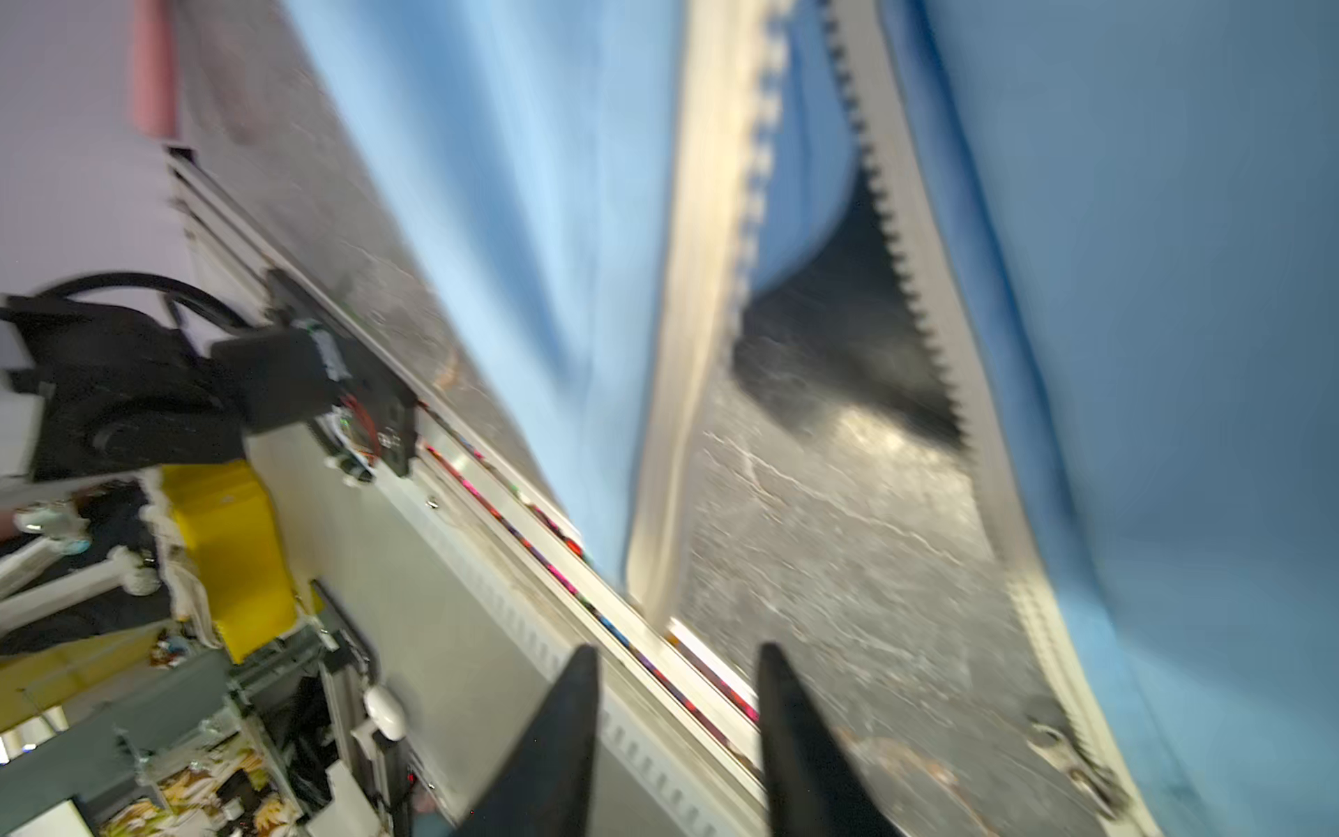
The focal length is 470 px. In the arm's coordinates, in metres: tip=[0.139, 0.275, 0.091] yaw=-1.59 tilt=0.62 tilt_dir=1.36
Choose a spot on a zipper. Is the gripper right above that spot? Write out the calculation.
Zipper: pixel (1076, 745)
Spot straight below the gripper: (808, 491)
Error right in the picture ~ 0.082 m
Error up in the picture ~ -0.050 m
Picture right, in the arm's axes = (cos(yaw), sin(yaw)) = (cos(-1.59), sin(-1.59)) = (-0.019, -1.000)
Picture up, in the arm's axes = (-sin(yaw), cos(yaw)) = (1.000, -0.019)
Move = error right * picture right + error up * picture up = 0.082 * (-0.019, -1.000) + (-0.050) * (1.000, -0.019) = (-0.052, -0.081) m
Goal = tip + move = (0.139, 0.275) + (-0.052, -0.081) = (0.087, 0.194) m
Length of the move = sqrt((-0.052)**2 + (-0.081)**2) = 0.096 m
Lined up (within 0.02 m)? 0.096 >= 0.02, so no
